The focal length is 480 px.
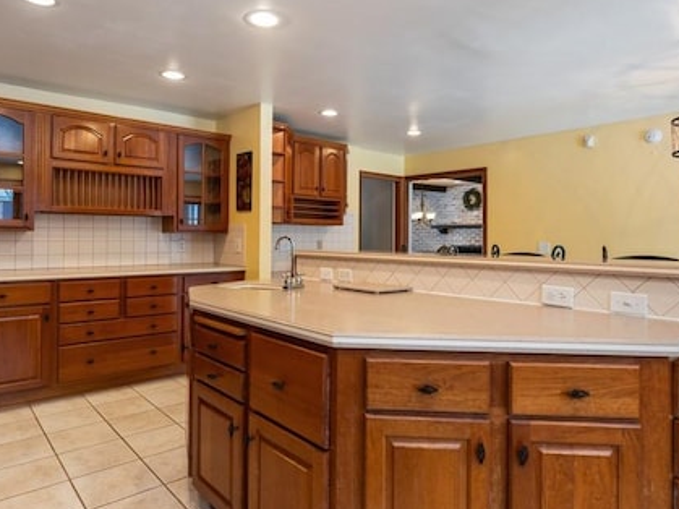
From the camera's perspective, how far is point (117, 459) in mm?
2626

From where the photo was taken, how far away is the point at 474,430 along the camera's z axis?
143 centimetres

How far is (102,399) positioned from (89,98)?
7.95 feet

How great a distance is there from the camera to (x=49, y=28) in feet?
8.38

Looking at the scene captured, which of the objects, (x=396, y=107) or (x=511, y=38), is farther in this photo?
(x=396, y=107)

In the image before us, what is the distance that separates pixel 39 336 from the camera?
3.32m

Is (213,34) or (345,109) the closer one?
(213,34)

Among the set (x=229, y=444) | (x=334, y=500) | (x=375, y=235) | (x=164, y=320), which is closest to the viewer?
(x=334, y=500)

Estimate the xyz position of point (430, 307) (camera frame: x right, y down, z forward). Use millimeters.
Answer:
(372, 211, 2001)

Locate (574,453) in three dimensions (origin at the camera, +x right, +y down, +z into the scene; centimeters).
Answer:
(67, 56, 142)

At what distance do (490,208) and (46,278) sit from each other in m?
4.65

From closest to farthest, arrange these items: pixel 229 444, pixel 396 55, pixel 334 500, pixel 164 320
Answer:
pixel 334 500
pixel 229 444
pixel 396 55
pixel 164 320

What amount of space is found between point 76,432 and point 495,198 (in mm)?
4760

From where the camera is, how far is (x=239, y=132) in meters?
4.33

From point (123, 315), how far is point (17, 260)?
0.97 metres

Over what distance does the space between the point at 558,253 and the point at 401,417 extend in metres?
2.36

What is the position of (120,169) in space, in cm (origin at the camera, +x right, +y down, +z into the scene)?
(-179, -70, 383)

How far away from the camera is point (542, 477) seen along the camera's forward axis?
1.42m

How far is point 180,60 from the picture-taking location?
307 cm

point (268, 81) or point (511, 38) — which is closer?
point (511, 38)

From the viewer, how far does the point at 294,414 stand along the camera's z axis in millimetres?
1568

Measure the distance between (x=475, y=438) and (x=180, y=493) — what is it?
1567 millimetres

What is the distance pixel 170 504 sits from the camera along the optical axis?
7.28 feet
